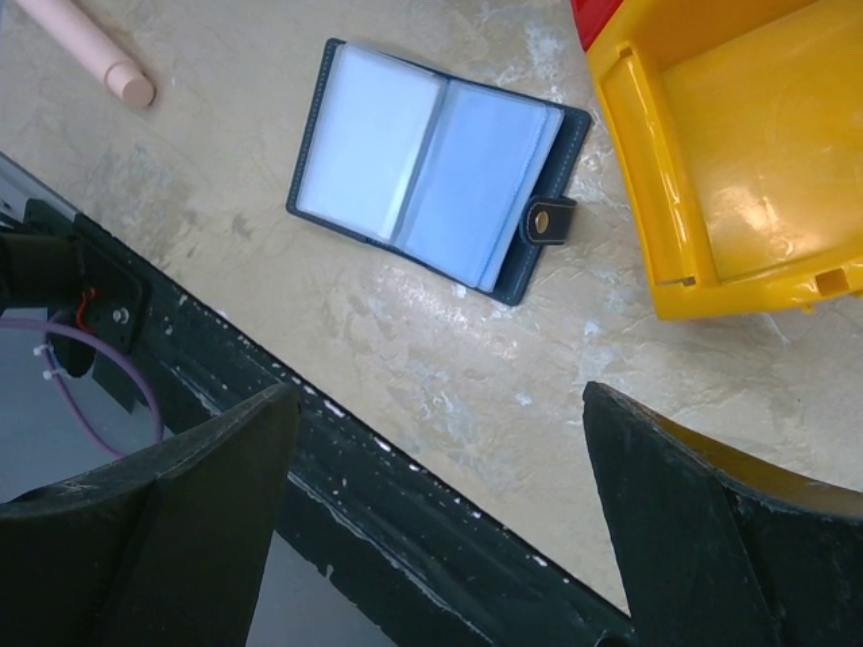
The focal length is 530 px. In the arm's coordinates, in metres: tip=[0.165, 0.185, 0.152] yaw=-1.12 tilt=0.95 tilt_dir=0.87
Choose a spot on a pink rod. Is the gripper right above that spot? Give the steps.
Pink rod: pixel (112, 59)
Going straight down, the gripper lands at: (576, 358)
Offset right in the image: about -0.347 m
Offset up in the image: about 0.218 m
Image right, in the arm's axes = (cos(yaw), sin(yaw)) = (cos(-1.12), sin(-1.12)) = (0.436, -0.900)
Image up, in the arm's axes = (-sin(yaw), cos(yaw)) = (0.900, 0.436)
Move = offset right * image right + offset up * image up = -0.347 * (0.436, -0.900) + 0.218 * (0.900, 0.436) = (0.045, 0.407) m
Goal = tip + move = (0.165, 0.185) + (0.045, 0.407) = (0.210, 0.592) m
Distance to move = sqrt(0.045^2 + 0.407^2) = 0.409 m
Lined up (within 0.02 m)? 0.409 >= 0.02, so no
